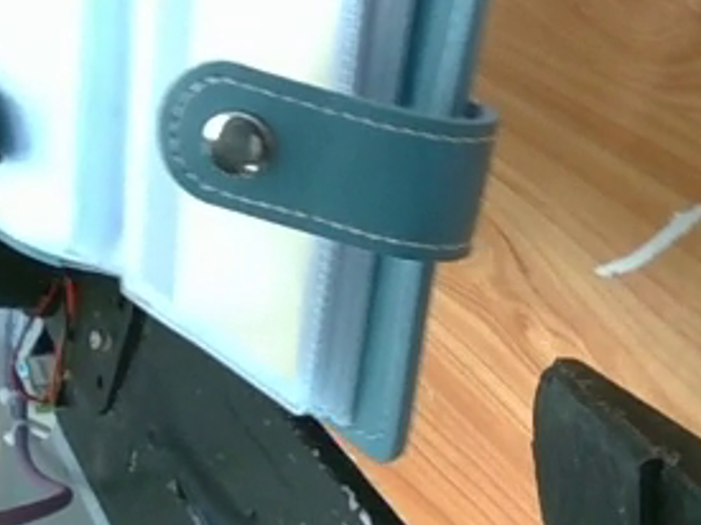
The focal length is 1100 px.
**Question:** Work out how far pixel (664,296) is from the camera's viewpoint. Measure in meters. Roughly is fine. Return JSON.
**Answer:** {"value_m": 0.25}

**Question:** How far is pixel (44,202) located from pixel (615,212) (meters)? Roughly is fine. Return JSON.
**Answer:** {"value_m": 0.13}

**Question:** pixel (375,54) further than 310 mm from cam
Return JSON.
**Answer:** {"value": false}

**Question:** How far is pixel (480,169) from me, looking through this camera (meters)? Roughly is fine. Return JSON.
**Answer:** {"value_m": 0.16}

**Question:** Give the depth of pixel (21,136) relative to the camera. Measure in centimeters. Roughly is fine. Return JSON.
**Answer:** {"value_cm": 22}

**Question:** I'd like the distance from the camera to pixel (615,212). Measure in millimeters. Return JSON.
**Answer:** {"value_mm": 263}

